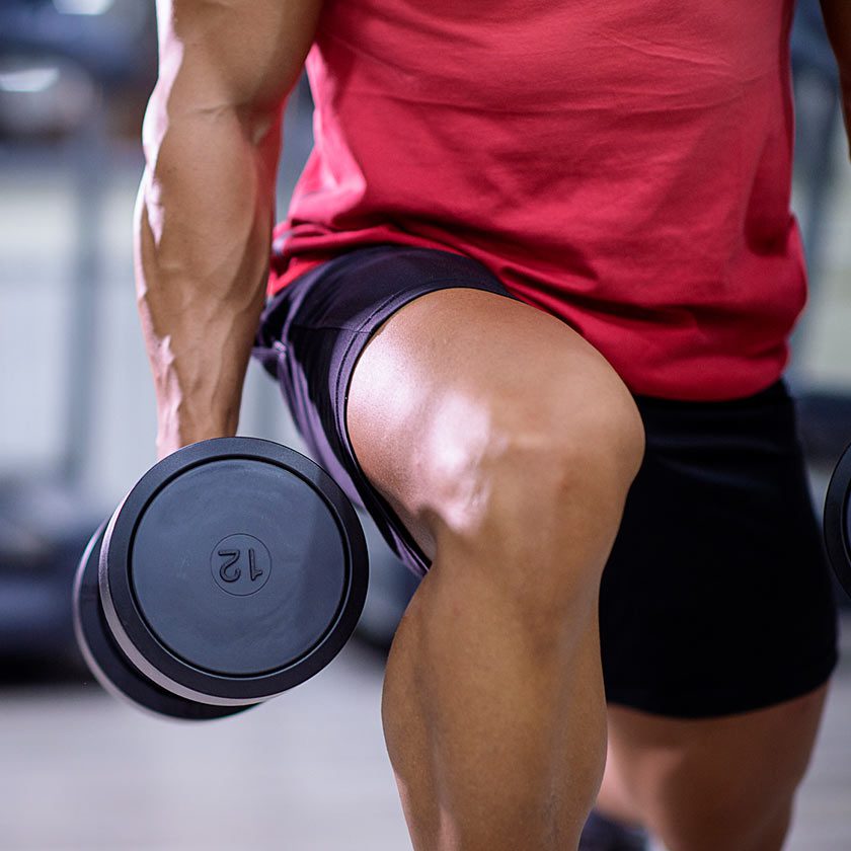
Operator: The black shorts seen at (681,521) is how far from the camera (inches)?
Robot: Around 52 in.
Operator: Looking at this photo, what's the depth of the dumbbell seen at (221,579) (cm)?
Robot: Around 104 cm.
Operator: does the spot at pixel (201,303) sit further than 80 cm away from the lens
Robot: Yes.
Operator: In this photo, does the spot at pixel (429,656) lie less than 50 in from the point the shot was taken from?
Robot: Yes.
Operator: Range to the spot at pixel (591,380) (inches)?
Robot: Around 39 in.
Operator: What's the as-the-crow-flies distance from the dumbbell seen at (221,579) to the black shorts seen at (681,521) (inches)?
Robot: Around 16 in.
